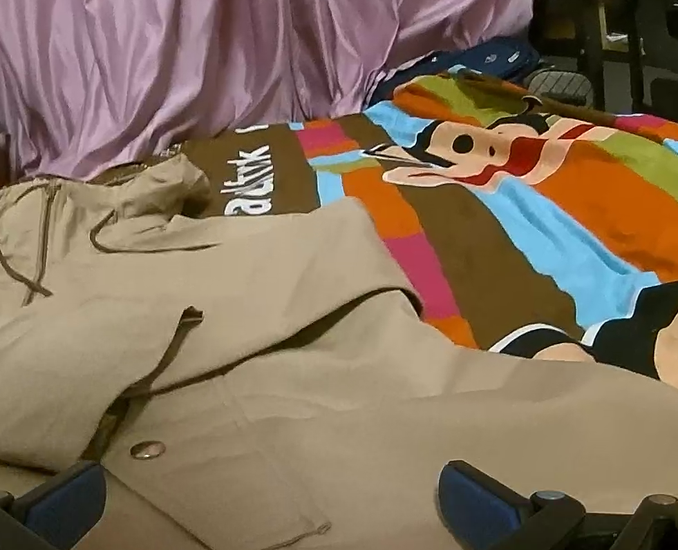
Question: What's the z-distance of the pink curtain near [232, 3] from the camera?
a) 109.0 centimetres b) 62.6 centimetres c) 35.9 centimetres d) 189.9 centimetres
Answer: a)

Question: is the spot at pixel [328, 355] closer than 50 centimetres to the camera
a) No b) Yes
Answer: b)

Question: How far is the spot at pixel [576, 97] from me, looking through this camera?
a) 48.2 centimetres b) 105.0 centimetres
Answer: b)

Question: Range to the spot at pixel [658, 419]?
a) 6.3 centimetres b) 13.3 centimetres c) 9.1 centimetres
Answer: b)

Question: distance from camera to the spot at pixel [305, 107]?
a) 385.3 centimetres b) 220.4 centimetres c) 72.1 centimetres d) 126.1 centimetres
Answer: d)

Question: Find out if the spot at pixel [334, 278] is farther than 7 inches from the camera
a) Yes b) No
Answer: a)

